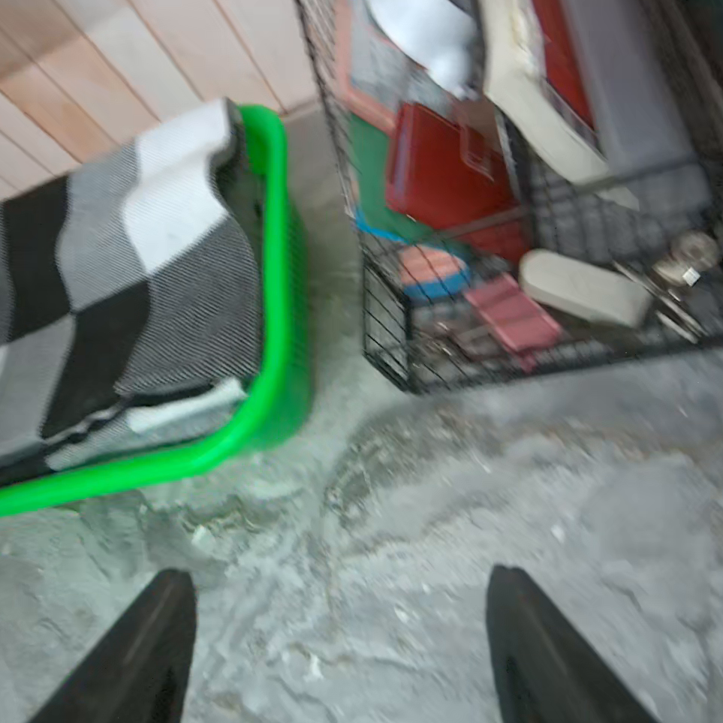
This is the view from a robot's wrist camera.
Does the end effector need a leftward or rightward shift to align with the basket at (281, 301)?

left

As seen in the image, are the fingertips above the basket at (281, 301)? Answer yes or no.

no

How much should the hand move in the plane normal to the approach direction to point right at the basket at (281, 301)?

1.8 in to the left and 1.8 in down

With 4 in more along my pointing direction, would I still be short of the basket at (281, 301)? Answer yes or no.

yes

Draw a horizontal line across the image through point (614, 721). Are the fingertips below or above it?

above

